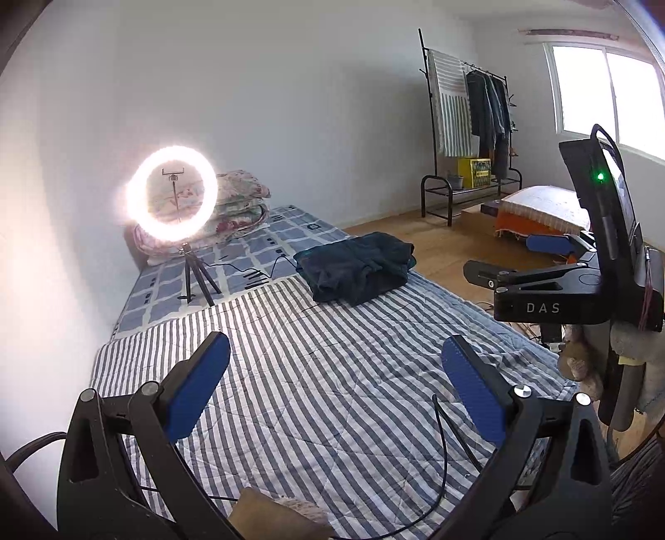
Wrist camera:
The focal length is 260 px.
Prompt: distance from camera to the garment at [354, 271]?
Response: 70.5 cm

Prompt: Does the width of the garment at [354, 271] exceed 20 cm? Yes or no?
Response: yes

